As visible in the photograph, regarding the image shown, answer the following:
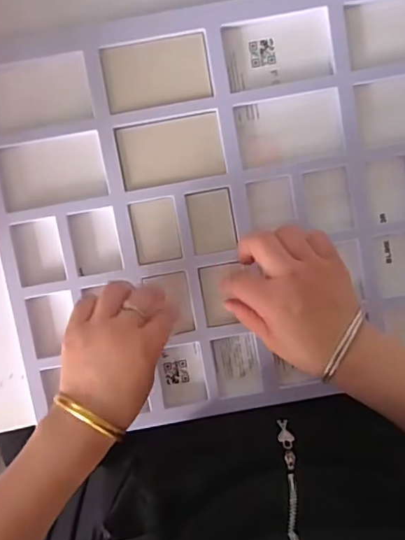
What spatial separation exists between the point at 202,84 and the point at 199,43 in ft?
0.11

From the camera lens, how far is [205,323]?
1.540ft

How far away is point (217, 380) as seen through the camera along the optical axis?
1.552 feet

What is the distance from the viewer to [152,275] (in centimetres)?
46.5

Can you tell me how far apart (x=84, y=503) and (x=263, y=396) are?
0.694 feet

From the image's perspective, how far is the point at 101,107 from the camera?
451mm

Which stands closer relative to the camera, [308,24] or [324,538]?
[324,538]

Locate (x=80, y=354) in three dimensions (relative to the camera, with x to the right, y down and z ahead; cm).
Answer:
(-9.0, 6.3, 38.4)

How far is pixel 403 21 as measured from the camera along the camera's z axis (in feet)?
1.52

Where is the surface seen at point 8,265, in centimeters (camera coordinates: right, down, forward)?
(-17.0, -0.4, 45.5)

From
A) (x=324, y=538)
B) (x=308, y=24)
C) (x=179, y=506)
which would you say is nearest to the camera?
(x=324, y=538)

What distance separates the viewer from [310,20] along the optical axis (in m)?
0.45

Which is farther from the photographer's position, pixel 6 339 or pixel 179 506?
pixel 6 339

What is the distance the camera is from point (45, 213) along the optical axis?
457mm

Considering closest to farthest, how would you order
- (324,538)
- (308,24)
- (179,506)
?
(324,538)
(179,506)
(308,24)

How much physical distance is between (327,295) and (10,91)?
0.31m

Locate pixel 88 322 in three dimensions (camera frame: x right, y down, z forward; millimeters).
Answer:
(-87, 40, 396)

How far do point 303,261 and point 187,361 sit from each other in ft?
0.50

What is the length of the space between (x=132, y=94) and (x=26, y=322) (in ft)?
0.72

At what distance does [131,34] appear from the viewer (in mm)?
453

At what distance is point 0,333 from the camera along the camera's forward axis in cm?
47.0

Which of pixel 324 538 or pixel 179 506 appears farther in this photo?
pixel 179 506

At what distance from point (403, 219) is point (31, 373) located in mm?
359
